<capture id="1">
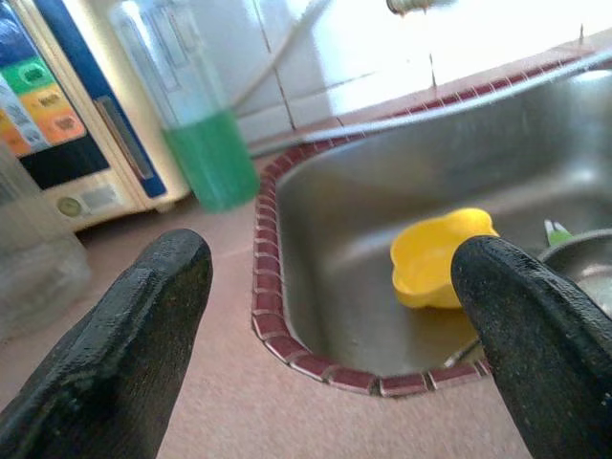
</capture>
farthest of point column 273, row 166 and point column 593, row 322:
Point column 273, row 166.
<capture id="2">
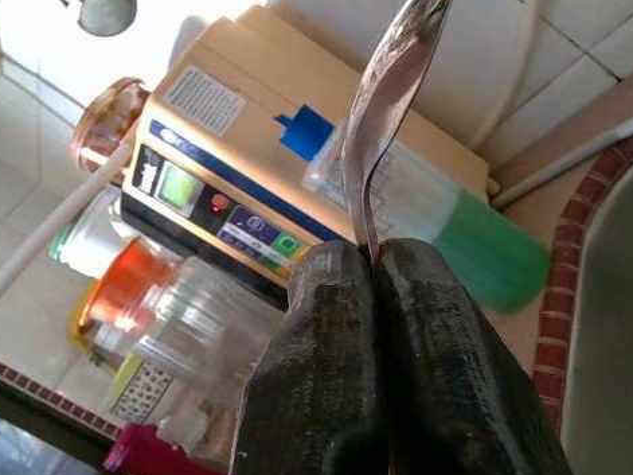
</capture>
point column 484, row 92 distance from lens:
46.6 centimetres.
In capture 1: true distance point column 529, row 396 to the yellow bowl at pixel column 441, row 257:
33.2 centimetres.
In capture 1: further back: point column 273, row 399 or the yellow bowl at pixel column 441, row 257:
The yellow bowl at pixel column 441, row 257.
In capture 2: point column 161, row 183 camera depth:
44.0 centimetres.
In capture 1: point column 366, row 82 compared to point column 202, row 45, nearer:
Point column 202, row 45.
